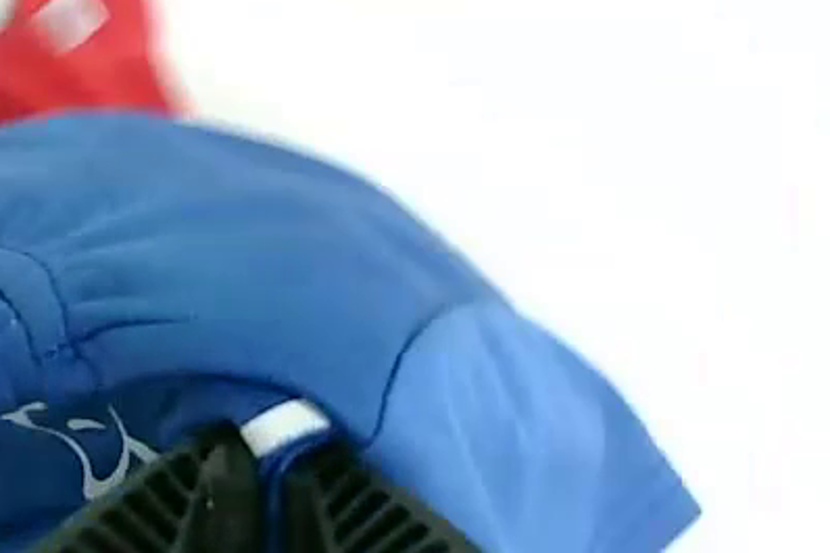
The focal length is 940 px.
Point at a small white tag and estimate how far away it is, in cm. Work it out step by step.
Pixel: (284, 428)
Edges: (248, 442), (316, 410)
Apparent span = sqrt((316 - 248)**2 + (442 - 410)**2) = 75 px
Actual span ~ 1.0 cm
Distance from the camera = focal length * actual span / apparent span = 940 * 1.0 / 75 = 12.5 cm
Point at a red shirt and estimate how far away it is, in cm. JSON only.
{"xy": [74, 26], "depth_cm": 30.0}
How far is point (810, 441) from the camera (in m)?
0.264
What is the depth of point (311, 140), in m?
0.306
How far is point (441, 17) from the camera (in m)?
0.307
